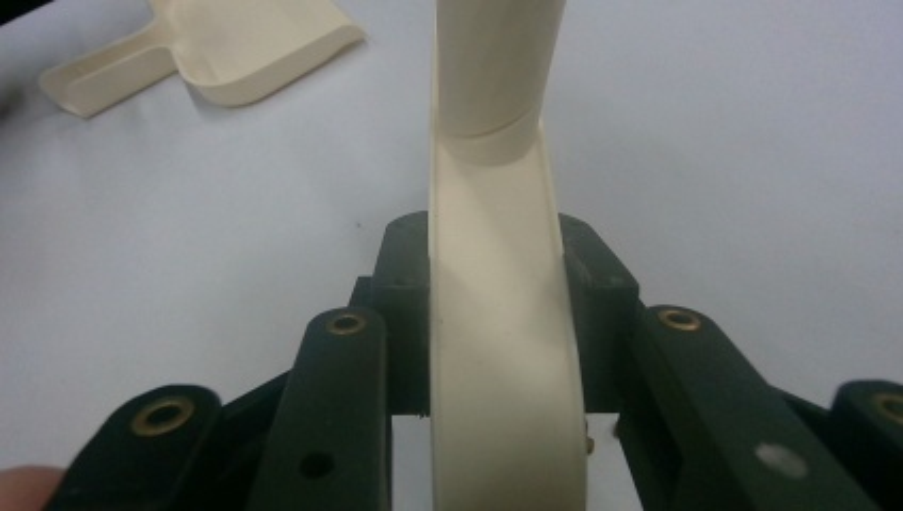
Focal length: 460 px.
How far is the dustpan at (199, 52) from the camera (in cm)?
28.8
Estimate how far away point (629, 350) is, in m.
0.077
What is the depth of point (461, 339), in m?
0.079
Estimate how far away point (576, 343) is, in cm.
7.9
